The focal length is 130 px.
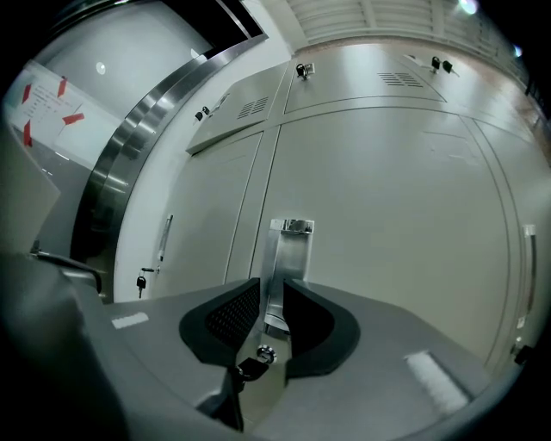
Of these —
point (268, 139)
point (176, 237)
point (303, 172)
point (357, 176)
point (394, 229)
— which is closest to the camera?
point (394, 229)

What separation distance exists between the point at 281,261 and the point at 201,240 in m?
0.132

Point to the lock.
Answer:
(264,351)

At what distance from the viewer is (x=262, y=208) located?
0.140 meters

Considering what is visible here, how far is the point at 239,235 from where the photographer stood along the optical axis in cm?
14.4

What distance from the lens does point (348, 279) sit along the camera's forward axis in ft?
0.273

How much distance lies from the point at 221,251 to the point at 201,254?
4.5cm

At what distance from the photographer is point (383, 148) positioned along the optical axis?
96 mm

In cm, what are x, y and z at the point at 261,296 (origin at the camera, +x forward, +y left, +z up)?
(10.8, 1.3, -7.4)

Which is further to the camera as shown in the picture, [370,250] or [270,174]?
[270,174]

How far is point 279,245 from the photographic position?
0.118m

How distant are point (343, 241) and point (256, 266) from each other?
0.271 ft

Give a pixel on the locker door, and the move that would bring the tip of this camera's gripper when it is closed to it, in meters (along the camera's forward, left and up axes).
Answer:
(388, 224), offset (-0.026, -0.093, 0.047)

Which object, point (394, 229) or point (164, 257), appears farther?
point (164, 257)

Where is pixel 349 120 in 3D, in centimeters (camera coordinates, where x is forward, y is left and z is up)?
(12.3, -8.9, 11.6)

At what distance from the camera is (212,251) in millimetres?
158

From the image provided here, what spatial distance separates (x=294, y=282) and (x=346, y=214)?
6.9cm

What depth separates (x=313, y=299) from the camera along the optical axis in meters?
0.070

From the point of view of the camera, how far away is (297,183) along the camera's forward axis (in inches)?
5.08
